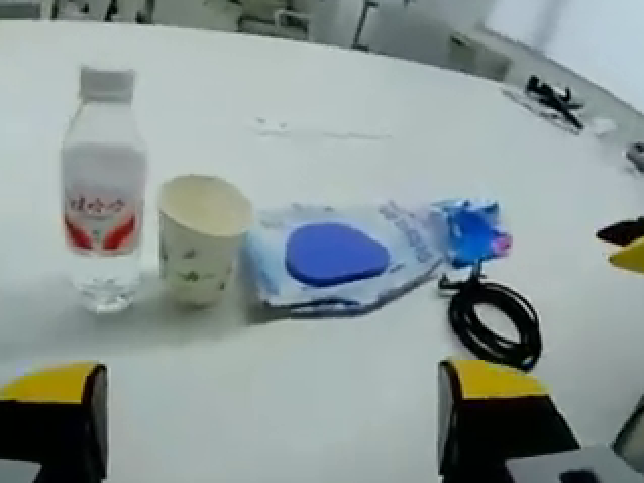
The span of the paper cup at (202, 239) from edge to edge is 2 inches.
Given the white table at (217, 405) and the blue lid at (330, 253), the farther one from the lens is the blue lid.
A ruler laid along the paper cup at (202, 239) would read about 4 inches.
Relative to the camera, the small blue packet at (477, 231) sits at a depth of 20 inches.
